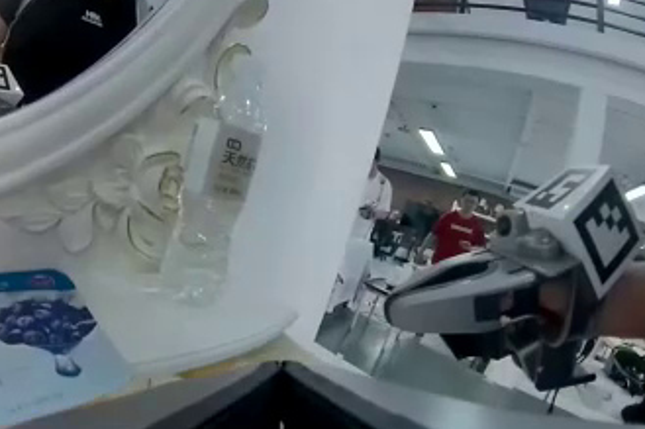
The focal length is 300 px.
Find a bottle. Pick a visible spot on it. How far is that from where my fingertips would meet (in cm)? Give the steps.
Where the fingertips would meet: at (302, 356), depth ≈ 11.0 cm
Bottle: at (228, 136), depth ≈ 23.5 cm
Ahead = object depth - fingertip depth = 23.5 - 11.0 = 12.5 cm
Right of the fingertips ≈ -5.1 cm
Down from the fingertips ≈ -12.2 cm
Total distance = √(ahead² + right² + down²) = √(12.5² + (-5.1)² + (-12.2)²) = 18.2 cm
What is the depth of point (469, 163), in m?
3.907
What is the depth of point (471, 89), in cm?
258.8
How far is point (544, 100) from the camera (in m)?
2.141
